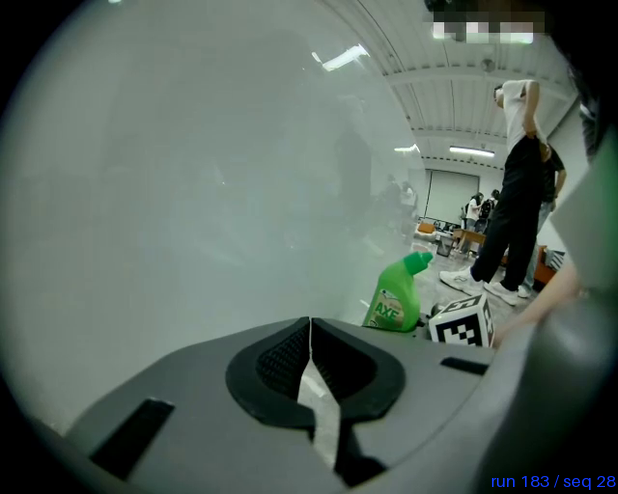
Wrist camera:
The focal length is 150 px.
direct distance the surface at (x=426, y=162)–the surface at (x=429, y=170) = 298 mm
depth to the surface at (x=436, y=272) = 885 mm
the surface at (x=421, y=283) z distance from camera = 657 mm
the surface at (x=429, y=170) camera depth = 4028 mm
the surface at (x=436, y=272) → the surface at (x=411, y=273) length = 1077 mm
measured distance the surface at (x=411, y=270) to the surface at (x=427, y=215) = 6022 mm
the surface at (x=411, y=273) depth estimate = 194 mm
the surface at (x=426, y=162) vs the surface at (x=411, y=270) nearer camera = the surface at (x=411, y=270)
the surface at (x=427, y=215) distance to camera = 4392 mm
